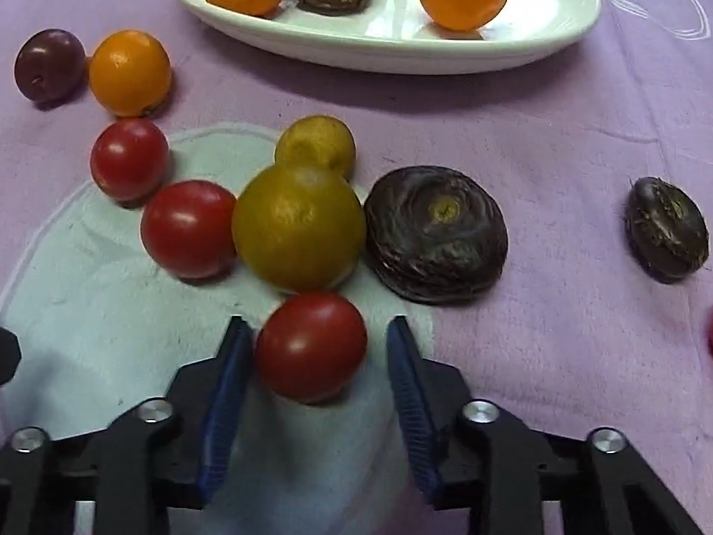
Against the dark fruit at pixel x=438, y=232, in depth from the camera, the white plate at pixel x=552, y=3 is farther.
In the photo, the red tomato at pixel x=311, y=344 appears, relative to the dark fruit at pixel x=438, y=232, more to the left.
Considering only the image's vertical axis, the way the white plate at pixel x=552, y=3 lies from the red tomato at pixel x=311, y=344 is up.
In image terms, the vertical direction the dark fruit at pixel x=438, y=232 must move to reach the red tomato at pixel x=311, y=344 is down.
